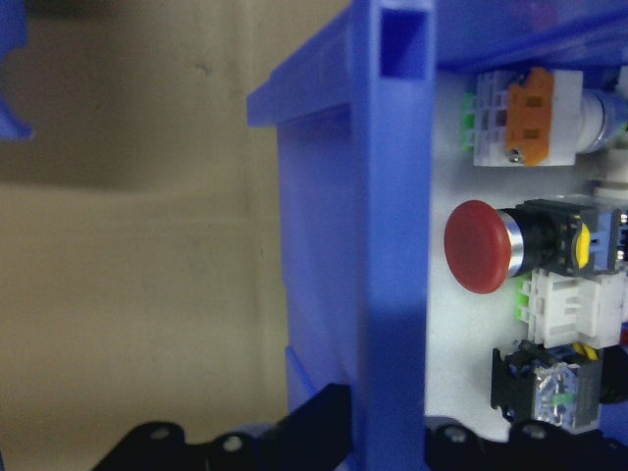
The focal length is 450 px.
What is the distance between the camera and the point at (232,26)? Measure in millimetres.
275 mm
